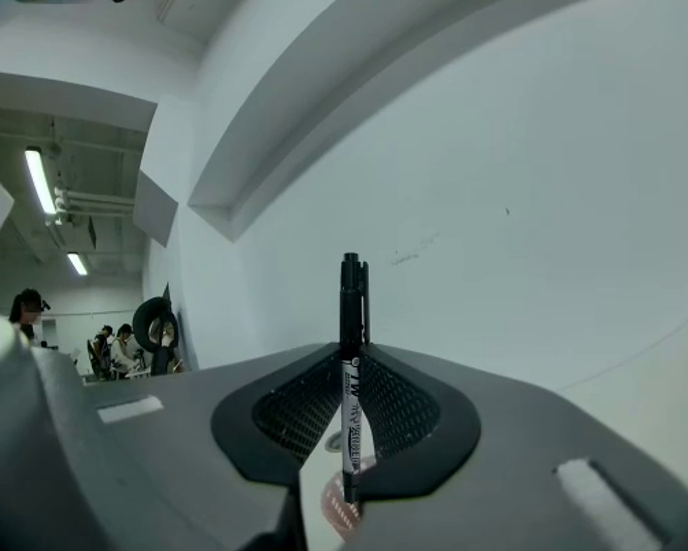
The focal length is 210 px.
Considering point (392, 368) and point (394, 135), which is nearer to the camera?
point (392, 368)

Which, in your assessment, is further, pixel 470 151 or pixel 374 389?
pixel 470 151

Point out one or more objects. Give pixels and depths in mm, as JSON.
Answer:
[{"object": "marker", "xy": [351, 366], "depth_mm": 111}]

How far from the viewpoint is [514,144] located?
0.216 metres

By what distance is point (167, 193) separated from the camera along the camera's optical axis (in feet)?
1.976

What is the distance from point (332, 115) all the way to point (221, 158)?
35.0 cm

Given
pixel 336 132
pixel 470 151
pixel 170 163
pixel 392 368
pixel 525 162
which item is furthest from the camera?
pixel 170 163

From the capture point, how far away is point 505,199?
0.243 m

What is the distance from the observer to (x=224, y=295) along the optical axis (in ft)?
2.194

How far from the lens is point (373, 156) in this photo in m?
0.364

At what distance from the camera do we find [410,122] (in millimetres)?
309

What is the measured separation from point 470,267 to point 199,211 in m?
0.878

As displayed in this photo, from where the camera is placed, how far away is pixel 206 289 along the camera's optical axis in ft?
2.072

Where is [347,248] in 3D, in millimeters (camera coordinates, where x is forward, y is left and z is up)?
(425, -7, 55)

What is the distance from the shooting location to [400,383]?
7.8 cm

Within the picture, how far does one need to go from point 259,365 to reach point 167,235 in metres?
1.078

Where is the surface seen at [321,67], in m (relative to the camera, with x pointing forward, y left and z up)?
(0.323, 0.058, 0.457)

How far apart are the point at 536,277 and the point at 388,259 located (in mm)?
243
